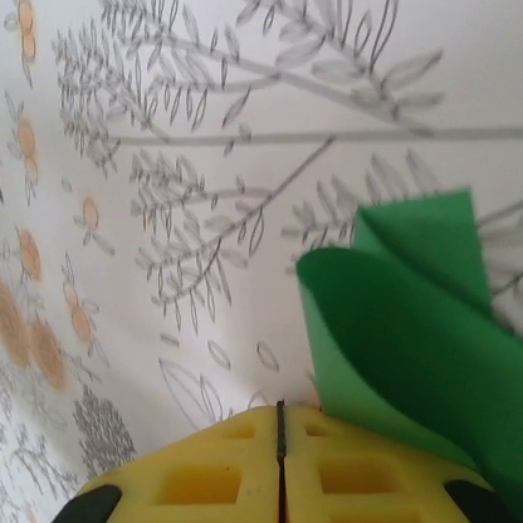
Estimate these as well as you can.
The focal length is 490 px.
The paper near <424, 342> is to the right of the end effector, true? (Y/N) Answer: Y
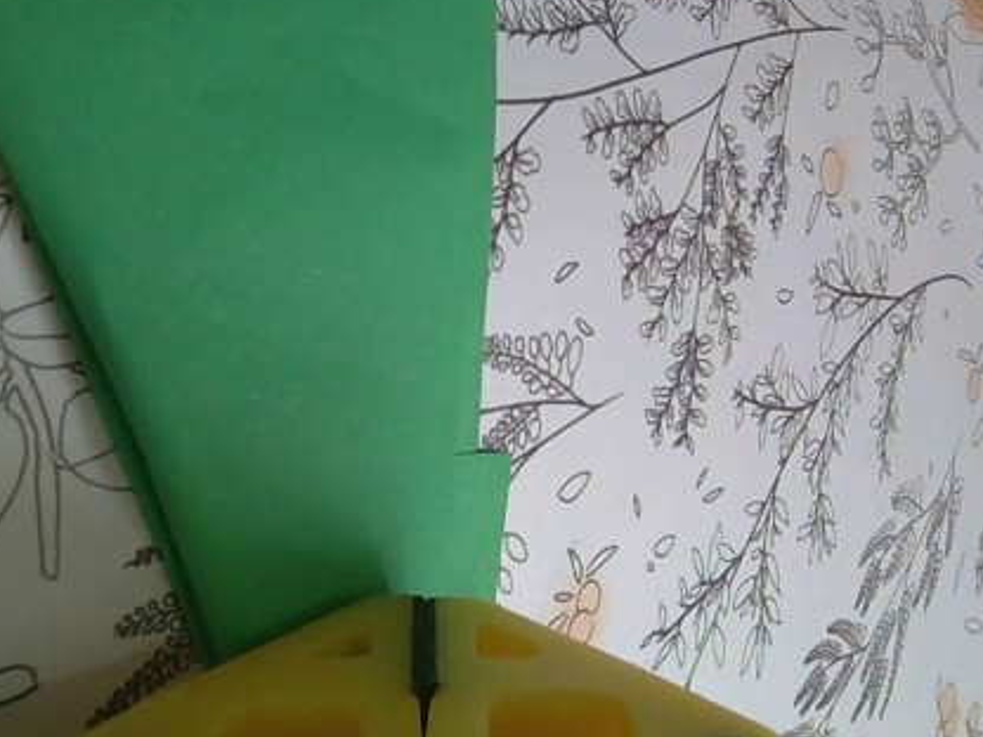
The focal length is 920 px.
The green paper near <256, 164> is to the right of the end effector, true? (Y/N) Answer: N
